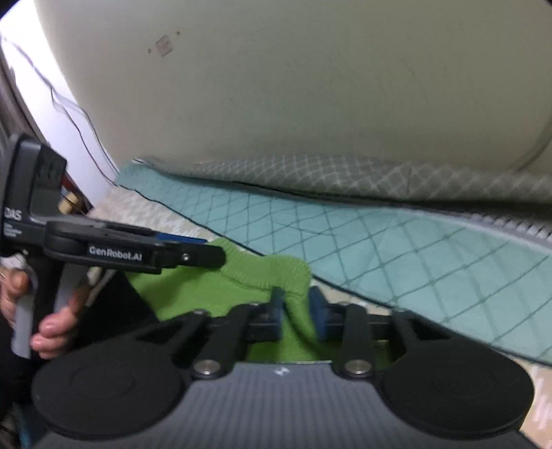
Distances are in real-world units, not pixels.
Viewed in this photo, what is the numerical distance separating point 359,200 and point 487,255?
109mm

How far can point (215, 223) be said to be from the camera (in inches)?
10.27

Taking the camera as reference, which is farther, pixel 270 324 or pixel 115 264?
pixel 115 264

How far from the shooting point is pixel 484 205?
0.468ft

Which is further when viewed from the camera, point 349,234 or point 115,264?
point 349,234

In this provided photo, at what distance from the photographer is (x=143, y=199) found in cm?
40.7

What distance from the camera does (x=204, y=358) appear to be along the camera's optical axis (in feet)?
0.199

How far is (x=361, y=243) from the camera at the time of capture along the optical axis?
0.178 m

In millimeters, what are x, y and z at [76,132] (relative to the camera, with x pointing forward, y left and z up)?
(542, 630, 297)

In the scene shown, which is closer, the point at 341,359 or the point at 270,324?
the point at 341,359

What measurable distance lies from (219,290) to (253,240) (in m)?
0.067

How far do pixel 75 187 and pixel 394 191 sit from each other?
86.8 centimetres

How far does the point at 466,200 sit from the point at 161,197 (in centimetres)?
39.8

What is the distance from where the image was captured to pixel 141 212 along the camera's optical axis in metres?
0.367

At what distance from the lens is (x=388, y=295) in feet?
0.476

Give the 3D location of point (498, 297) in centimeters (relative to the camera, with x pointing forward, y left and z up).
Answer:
(11.2, -12.6, -3.9)

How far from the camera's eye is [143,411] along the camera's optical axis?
38 mm

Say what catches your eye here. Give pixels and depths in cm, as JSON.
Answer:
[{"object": "teal blanket", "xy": [414, 263], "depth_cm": 15.1}]
